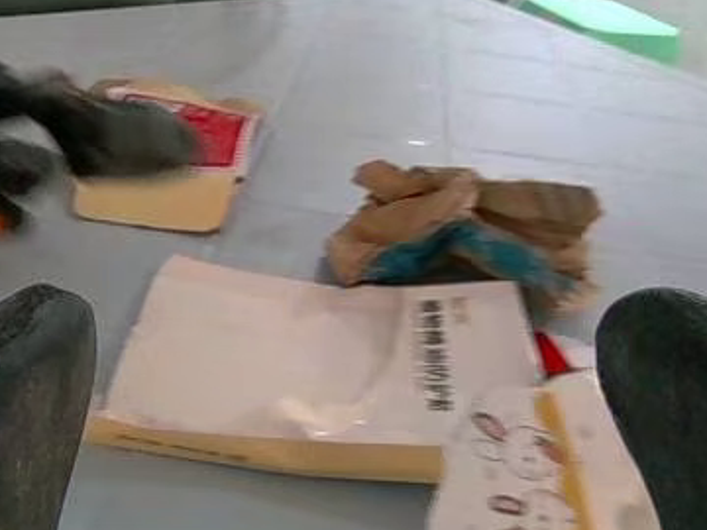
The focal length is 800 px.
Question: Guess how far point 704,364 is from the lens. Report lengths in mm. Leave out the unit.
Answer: 83

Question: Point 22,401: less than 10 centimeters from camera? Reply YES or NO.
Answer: YES

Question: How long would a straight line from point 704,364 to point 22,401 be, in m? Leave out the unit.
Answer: 0.067

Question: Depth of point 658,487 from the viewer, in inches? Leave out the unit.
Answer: 3.7

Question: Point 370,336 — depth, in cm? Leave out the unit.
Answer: 29.9

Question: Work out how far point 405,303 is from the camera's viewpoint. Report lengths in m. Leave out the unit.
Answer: 0.318

